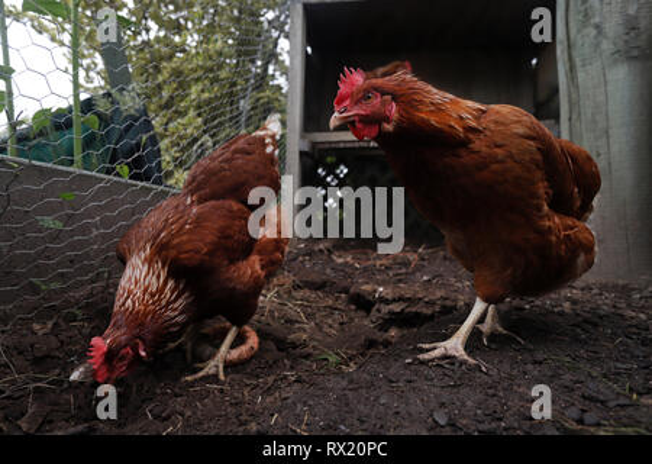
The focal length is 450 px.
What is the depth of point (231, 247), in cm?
58.7
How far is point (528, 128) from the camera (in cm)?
53.3
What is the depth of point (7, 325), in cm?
57.6
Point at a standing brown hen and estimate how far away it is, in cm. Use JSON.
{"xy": [481, 186], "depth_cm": 50.9}
